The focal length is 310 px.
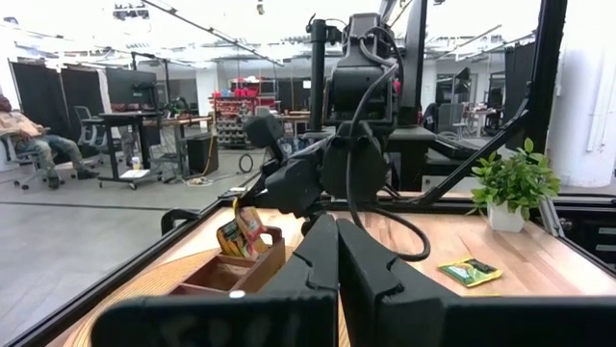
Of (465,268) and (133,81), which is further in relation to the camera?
(133,81)

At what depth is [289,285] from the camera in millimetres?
61

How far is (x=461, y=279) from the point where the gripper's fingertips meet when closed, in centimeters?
43.5

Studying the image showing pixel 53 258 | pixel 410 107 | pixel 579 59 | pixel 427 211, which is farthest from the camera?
pixel 579 59

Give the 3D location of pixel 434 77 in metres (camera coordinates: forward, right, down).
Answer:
(4.301, 1.715, -1.368)

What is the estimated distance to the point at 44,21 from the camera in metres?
4.224

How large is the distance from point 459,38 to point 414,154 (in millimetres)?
3802

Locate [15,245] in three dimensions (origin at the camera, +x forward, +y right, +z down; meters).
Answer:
(2.232, -2.132, 0.497)

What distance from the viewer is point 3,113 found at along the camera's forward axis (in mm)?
3356

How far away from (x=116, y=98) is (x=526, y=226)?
4.256 meters

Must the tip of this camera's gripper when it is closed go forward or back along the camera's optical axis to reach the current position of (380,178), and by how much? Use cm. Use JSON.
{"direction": "forward", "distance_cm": 19.3}

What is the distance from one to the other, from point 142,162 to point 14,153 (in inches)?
54.45

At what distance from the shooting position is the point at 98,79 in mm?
4006

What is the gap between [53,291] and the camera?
1.720 metres

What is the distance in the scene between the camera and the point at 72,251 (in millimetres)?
2138

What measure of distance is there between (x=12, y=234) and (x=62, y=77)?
215.8 cm

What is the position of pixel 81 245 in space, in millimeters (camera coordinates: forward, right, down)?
(2211, -1645, 493)

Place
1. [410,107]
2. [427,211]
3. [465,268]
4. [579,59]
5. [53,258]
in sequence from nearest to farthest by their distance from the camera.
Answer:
[465,268] → [427,211] → [410,107] → [53,258] → [579,59]

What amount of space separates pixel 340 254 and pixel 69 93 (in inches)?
188.51

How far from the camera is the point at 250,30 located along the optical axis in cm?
446.0

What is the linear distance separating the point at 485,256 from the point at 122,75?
432.8 cm

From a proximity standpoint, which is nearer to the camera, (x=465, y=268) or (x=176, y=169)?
(x=465, y=268)

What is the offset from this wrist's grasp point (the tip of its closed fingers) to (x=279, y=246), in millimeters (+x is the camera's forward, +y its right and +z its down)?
(398, -61, 94)

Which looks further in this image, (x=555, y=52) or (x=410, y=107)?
(x=410, y=107)

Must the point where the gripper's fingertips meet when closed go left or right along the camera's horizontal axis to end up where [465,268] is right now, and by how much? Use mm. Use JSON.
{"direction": "right", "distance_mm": 235}

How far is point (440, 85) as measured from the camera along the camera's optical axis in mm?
4184

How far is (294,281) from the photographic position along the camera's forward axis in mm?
63
